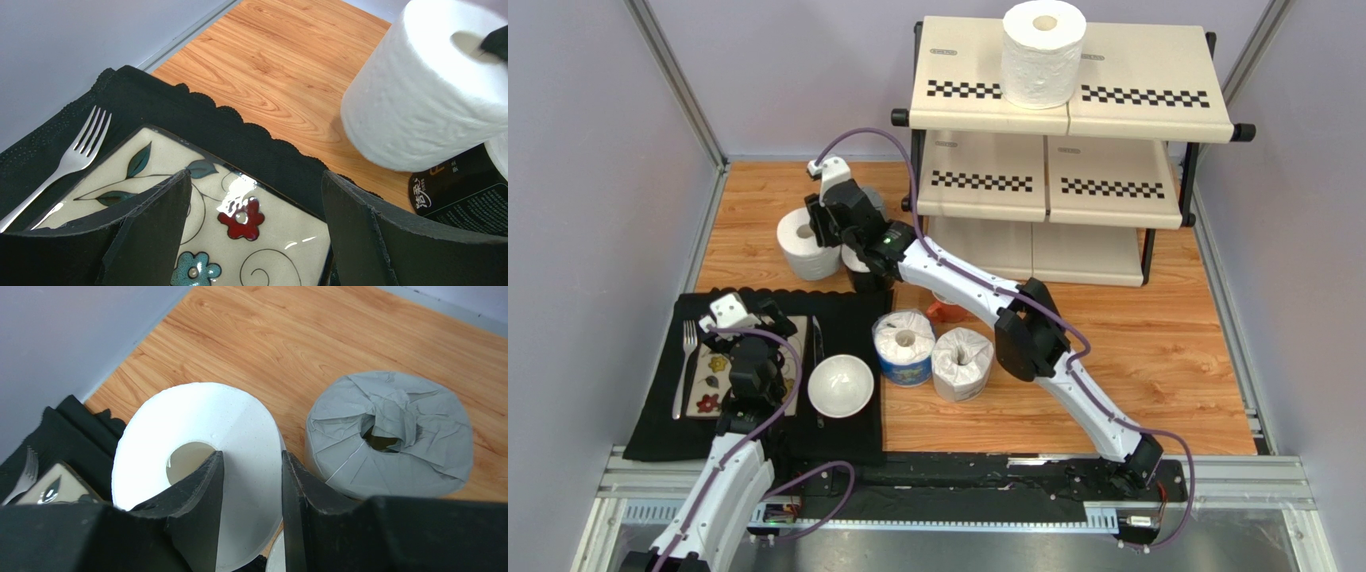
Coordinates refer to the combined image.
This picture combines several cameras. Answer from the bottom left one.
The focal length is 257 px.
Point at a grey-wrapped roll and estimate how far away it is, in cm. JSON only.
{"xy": [417, 452], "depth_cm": 17.3}
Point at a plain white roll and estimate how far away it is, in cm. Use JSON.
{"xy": [238, 414], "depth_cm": 15.5}
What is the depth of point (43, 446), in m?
0.345
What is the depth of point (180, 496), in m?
0.083
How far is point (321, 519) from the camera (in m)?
0.047
